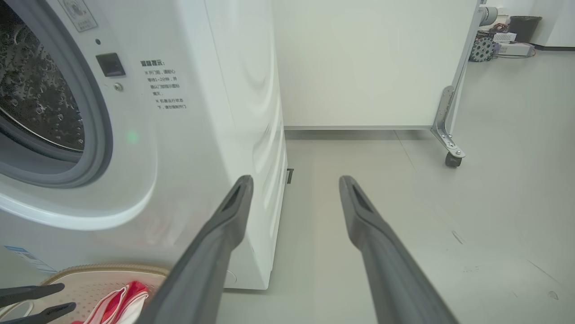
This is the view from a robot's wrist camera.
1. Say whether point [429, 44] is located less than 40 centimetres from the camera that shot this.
no
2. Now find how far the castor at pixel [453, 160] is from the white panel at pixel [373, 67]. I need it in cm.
Roughly 41.8 centimetres.
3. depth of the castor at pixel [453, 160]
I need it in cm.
Somewhere near 72.9 centimetres.
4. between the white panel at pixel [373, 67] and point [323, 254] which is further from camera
The white panel at pixel [373, 67], I'd say.
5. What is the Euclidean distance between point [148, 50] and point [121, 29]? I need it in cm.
Looks like 2.4 centimetres.
